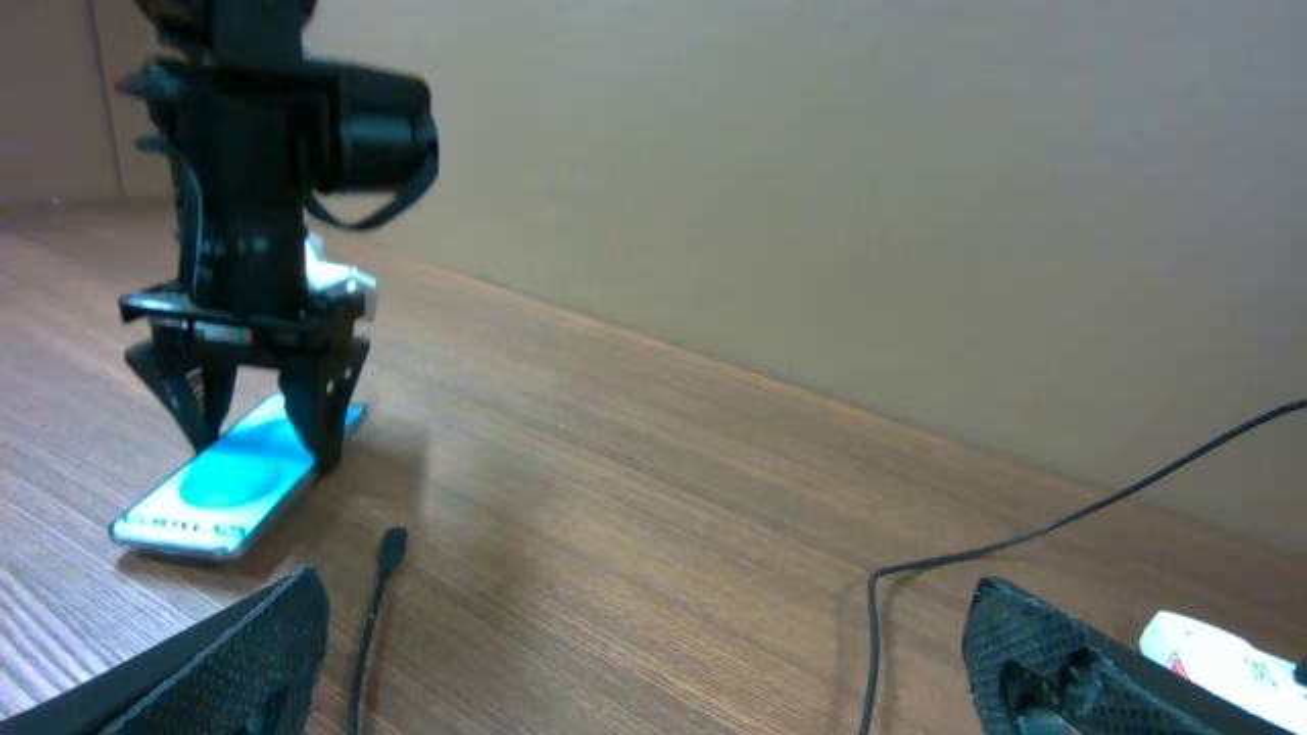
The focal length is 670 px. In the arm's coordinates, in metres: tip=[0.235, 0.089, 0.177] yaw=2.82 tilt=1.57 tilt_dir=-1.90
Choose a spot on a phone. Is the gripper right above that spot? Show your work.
Phone: pixel (219, 499)
Where the gripper would land: below the image
Error right in the image ≈ -0.200 m
Error up in the image ≈ 0.212 m
Image right, in the arm's axes = (cos(yaw), sin(yaw)) = (cos(2.82), sin(2.82)) = (-0.949, 0.316)
Image up, in the arm's axes = (-sin(yaw), cos(yaw)) = (-0.316, -0.949)
Move = error right × image right + error up × image up = -0.200 × (-0.949, 0.316) + 0.212 × (-0.316, -0.949) = (0.123, -0.264) m
Target = tip + move = (0.235, 0.089) + (0.123, -0.264) = (0.358, -0.175) m
Distance to move = √(0.123² + (-0.264)²) = 0.291 m
Lined up (within 0.02 m)? 0.291 ≥ 0.02, so no
